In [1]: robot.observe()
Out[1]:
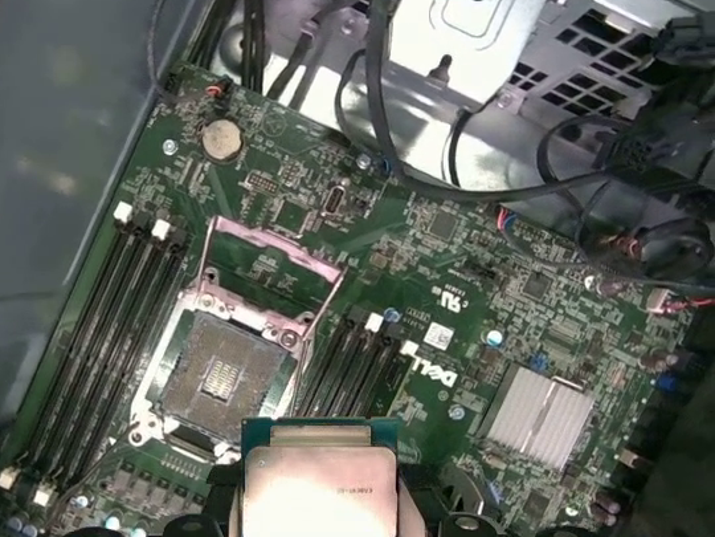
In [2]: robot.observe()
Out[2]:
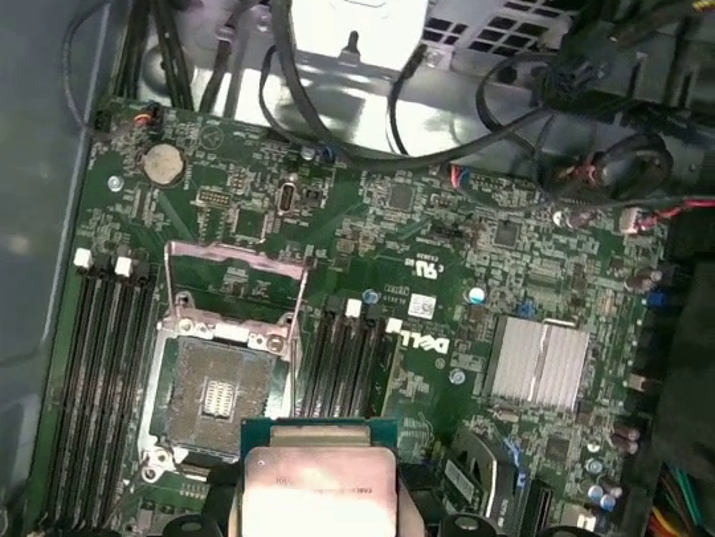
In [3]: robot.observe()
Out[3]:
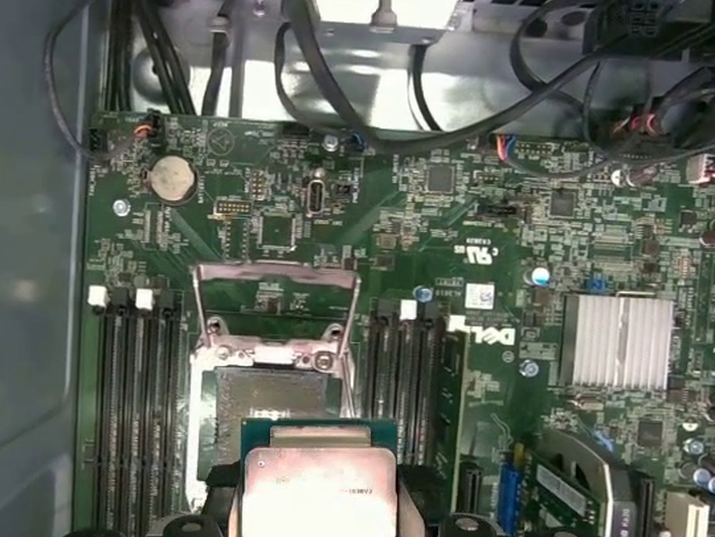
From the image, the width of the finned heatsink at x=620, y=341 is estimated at 4.7 centimetres.
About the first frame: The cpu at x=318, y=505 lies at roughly 14.2 centimetres from the camera.
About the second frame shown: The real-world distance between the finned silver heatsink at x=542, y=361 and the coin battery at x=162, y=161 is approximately 21.9 centimetres.
